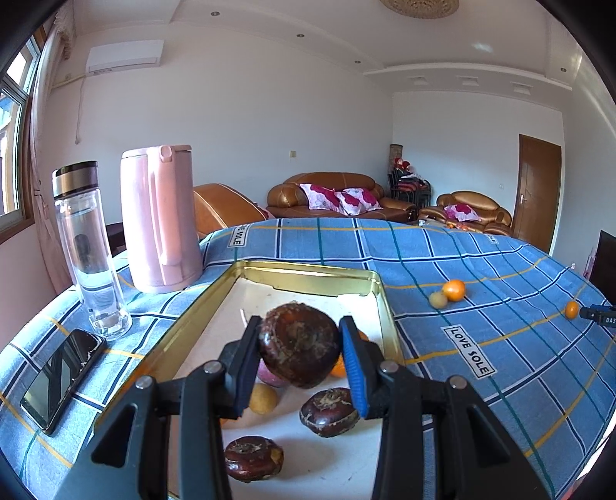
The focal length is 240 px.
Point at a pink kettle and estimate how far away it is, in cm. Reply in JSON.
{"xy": [161, 237], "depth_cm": 26.1}
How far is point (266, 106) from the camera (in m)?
2.338
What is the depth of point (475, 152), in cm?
292.6
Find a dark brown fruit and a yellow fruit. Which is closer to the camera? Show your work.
Dark brown fruit: pixel (300, 340), depth: about 9.8 cm
Yellow fruit: pixel (454, 289), depth: about 30.5 cm
Comparison: 9.8 < 30.5
Closer to the camera: dark brown fruit
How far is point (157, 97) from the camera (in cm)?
154.1
